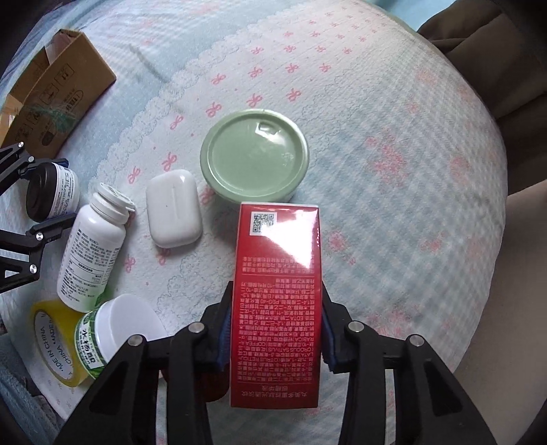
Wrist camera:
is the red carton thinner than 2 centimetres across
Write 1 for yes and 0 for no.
0

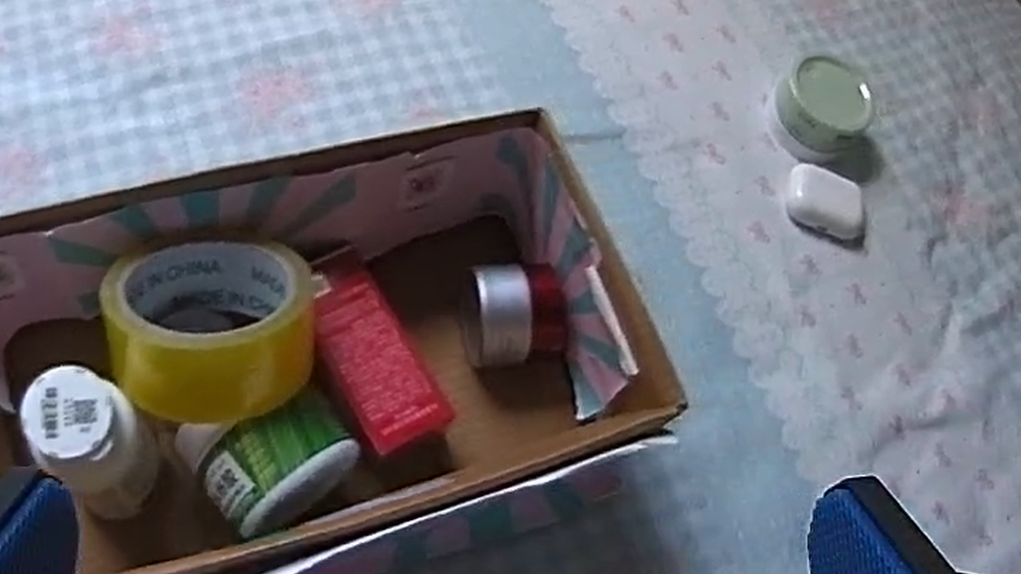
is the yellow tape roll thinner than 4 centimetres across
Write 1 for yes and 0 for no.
0

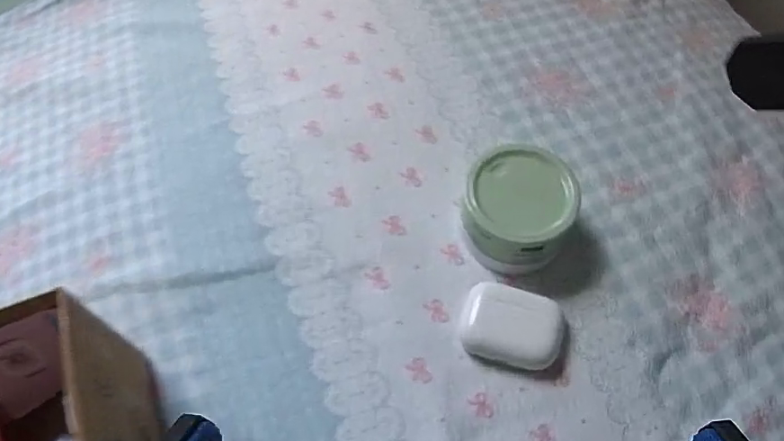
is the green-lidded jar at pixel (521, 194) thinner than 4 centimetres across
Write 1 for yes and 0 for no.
0

